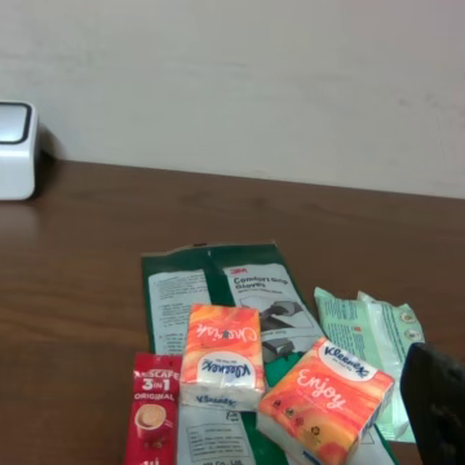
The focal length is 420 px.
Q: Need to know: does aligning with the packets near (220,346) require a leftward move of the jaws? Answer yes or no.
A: No.
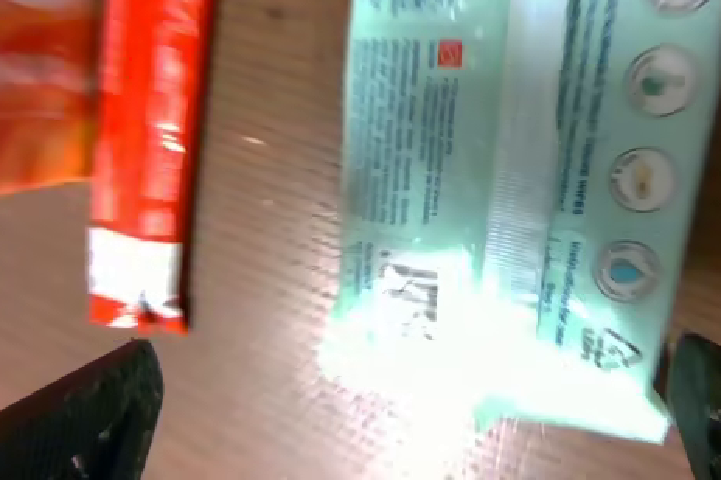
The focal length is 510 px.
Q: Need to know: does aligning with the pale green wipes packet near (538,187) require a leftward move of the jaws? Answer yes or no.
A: No.
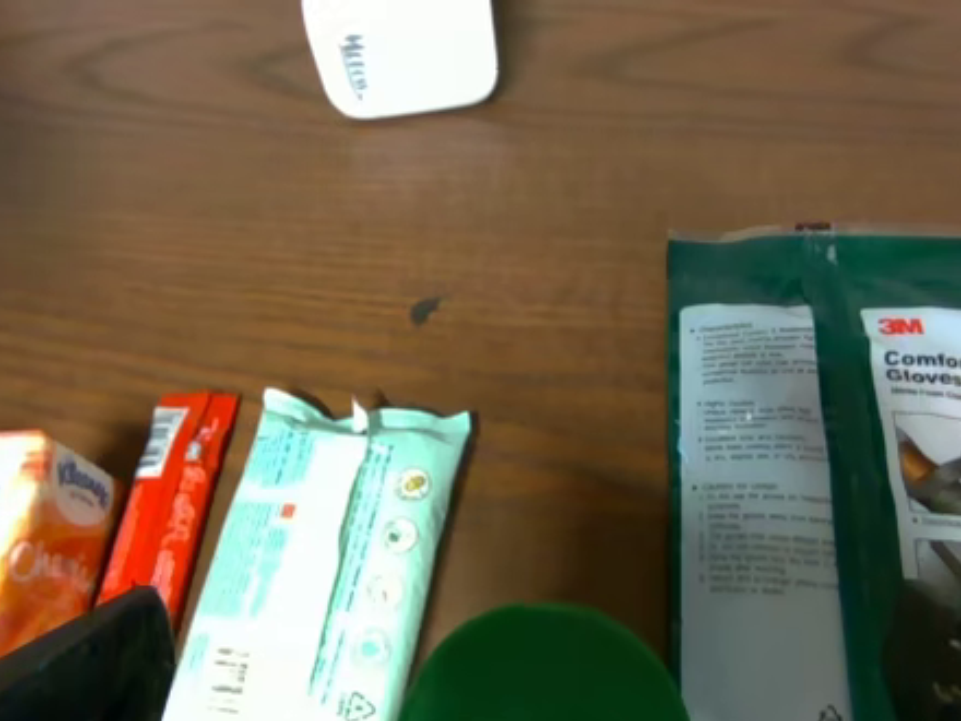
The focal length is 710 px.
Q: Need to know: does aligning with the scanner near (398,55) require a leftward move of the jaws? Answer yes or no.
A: Yes.
